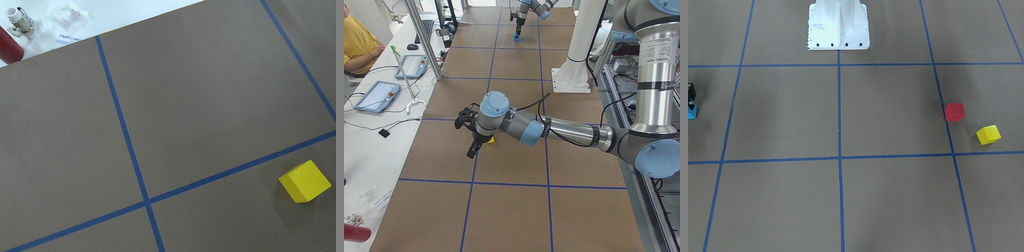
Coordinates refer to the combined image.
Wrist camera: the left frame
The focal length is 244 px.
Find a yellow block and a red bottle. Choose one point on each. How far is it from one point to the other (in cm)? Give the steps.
Yellow block: at (304, 181), depth ≈ 39.8 cm
Red bottle: at (10, 42), depth ≈ 60.9 cm
Gap across the image ≈ 68.8 cm
Depth gap = 60.9 - 39.8 = 21.1 cm
Straight-line distance = sqrt(gap across the image^2 + depth gap^2) = sqrt(68.8^2 + 21.1^2) = 72.0 cm
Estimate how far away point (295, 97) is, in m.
0.498
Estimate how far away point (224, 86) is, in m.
0.516
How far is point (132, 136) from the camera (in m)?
0.493
